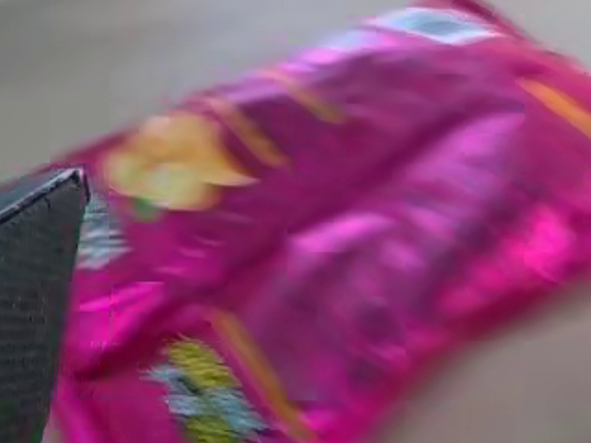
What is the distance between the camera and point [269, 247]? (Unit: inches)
7.0
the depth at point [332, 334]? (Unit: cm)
15.7
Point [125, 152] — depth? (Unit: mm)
207
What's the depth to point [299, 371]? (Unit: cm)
15.3
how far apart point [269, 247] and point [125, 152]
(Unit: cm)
5.7
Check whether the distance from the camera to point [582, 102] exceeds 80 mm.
Yes
